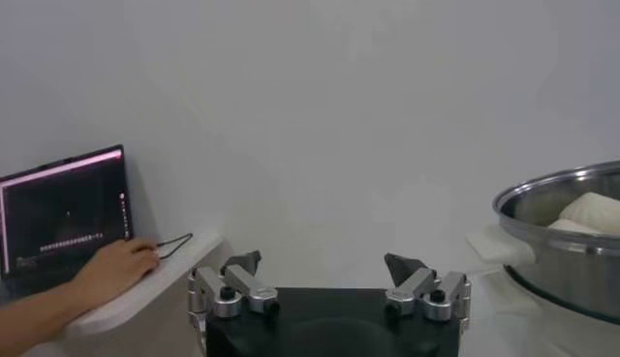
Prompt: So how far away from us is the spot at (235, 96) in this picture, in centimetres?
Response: 68.3 centimetres

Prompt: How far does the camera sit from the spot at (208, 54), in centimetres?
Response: 67.8 centimetres

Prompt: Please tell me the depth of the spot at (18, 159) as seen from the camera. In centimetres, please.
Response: 77.6 centimetres

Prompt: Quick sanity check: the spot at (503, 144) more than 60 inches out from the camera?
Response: no

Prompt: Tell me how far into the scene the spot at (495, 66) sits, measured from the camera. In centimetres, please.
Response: 61.1 centimetres

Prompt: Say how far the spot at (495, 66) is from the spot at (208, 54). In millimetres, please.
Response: 581 millimetres

